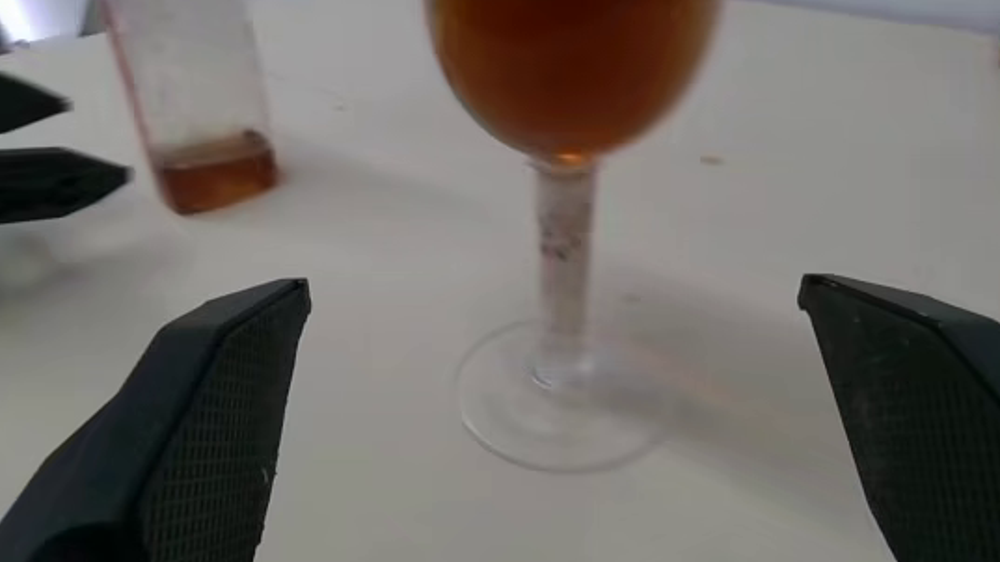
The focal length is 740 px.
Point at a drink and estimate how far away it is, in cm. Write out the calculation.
Location: (622, 45)
Opposite edges: (439, 53), (714, 22)
Apparent size = sqrt((714 - 439)**2 + (53 - 22)**2) = 277 px
Real size ~ 6.3 cm
Depth = focal length * real size / apparent size = 740 * 6.3 / 277 = 16.8 cm
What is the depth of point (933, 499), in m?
0.073
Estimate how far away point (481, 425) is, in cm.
21.9
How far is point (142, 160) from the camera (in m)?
0.401
